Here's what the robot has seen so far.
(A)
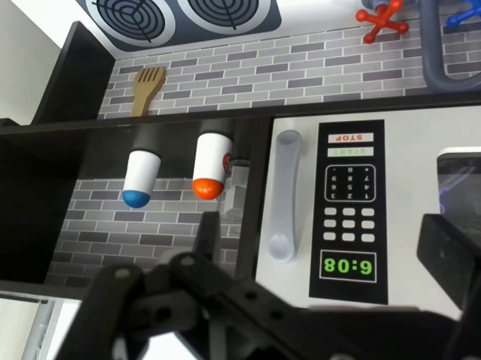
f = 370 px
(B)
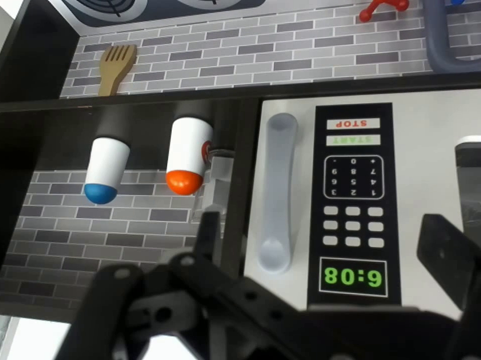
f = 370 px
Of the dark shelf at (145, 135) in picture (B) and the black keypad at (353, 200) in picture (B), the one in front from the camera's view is the black keypad.
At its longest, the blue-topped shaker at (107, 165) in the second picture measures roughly 2.4 in.
